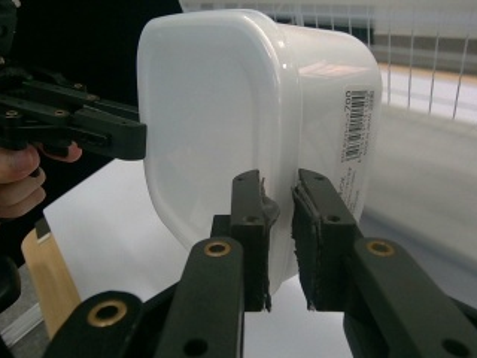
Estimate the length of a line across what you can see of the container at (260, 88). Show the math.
Actual size ≈ 13.0 cm
Edge pixels: (148, 133), (366, 167)
Apparent size = √((366 - 148)² + (167 - 133)²) = 221 px
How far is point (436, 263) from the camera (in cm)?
26.3
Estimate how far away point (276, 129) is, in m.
0.109
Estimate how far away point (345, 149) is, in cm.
15.4
